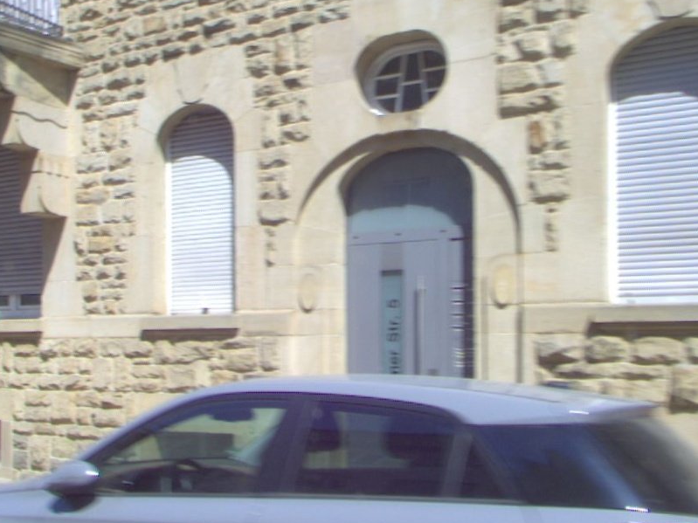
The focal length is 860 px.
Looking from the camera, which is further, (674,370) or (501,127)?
(501,127)

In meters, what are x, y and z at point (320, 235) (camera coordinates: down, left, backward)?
(-0.22, 0.28, -7.91)

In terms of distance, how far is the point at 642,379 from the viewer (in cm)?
649

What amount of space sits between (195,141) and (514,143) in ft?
11.0

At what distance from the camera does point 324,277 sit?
7.83 m

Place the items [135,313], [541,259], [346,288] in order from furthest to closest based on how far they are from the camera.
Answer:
[135,313] → [346,288] → [541,259]

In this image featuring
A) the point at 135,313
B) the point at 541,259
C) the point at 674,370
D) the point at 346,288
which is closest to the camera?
the point at 674,370

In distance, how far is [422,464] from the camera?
421 centimetres

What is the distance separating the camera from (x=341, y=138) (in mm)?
7803

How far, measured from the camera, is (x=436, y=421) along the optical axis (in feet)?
9.32

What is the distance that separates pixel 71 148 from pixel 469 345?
16.0ft

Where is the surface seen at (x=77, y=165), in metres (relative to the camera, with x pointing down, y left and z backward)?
(-1.00, 2.95, -9.22)

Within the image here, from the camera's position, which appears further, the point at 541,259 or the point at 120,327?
the point at 120,327

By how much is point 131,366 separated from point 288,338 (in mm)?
1880

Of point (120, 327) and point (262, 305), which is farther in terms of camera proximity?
point (120, 327)

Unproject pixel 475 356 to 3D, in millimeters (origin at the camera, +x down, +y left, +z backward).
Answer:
(789, -1074, -7416)

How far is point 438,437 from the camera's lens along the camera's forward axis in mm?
2966

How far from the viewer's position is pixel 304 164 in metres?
7.97

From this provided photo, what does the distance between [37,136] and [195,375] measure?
298 cm

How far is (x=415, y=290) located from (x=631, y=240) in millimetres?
1837

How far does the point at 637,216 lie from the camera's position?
6.88 metres

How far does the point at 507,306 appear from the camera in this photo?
7.07 meters

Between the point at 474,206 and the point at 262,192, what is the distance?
6.57 ft
